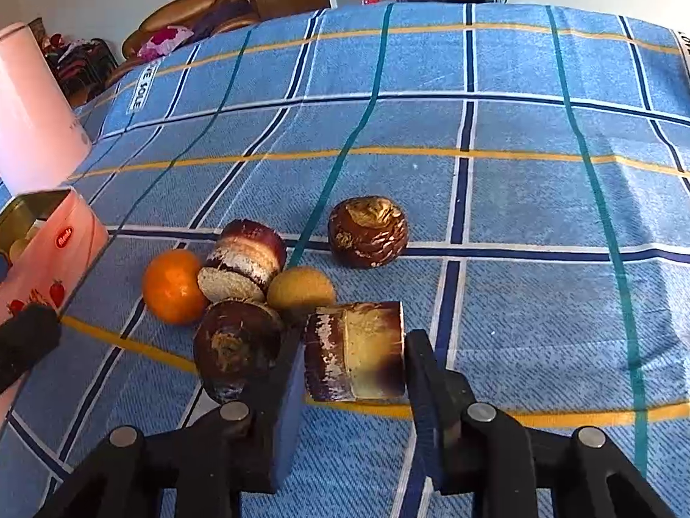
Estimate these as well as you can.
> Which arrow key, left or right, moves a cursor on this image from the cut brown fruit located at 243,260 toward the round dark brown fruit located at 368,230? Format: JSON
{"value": "right"}
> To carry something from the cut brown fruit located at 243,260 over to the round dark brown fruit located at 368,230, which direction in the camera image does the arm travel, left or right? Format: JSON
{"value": "right"}
